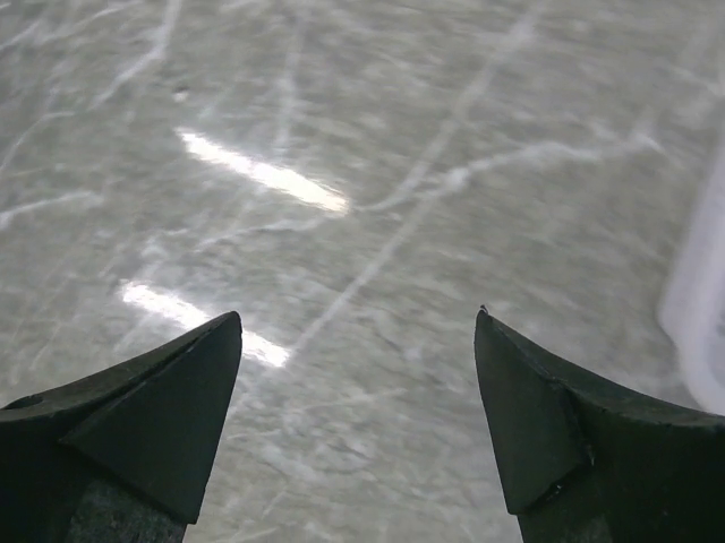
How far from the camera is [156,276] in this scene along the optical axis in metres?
0.365

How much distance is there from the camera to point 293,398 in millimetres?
356

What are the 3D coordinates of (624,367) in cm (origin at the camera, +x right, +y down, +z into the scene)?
(19.0, 7.4, 33.2)

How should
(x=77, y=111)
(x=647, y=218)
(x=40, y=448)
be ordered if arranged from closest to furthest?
(x=40, y=448), (x=647, y=218), (x=77, y=111)

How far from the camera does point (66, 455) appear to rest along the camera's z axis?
0.066 meters

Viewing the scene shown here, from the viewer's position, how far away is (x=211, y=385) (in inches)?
4.86

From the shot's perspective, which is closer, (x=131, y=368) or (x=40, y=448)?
(x=40, y=448)

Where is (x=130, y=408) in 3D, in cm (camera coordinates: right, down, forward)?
(-4.5, 2.6, 8.3)

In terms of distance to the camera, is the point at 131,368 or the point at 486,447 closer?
the point at 131,368

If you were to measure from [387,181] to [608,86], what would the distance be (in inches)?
7.05

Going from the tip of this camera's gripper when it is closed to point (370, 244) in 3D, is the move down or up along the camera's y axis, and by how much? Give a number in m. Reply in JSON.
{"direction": "up", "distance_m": 0.037}

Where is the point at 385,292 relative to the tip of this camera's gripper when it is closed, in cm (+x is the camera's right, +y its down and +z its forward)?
(1.6, 0.0, 19.9)

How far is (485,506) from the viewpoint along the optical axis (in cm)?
34.3

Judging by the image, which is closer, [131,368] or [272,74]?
[131,368]

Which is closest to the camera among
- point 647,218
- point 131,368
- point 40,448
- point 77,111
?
point 40,448

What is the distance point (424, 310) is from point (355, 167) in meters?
0.123

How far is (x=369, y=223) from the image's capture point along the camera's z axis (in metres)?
0.348

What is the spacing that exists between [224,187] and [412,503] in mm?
293

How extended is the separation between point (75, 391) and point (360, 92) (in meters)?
0.313

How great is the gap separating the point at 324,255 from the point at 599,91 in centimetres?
24.2

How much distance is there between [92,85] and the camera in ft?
1.208

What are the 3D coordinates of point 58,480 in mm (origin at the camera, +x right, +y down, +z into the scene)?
(-46, 31, 64)

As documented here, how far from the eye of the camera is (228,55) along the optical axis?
35.7 centimetres

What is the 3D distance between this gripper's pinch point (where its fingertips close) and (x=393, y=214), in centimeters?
20.8

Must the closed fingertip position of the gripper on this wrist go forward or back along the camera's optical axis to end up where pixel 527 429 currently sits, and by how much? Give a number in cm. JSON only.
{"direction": "back", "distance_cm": 5.1}

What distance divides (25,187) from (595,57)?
0.473m

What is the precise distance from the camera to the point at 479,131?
33.9 centimetres
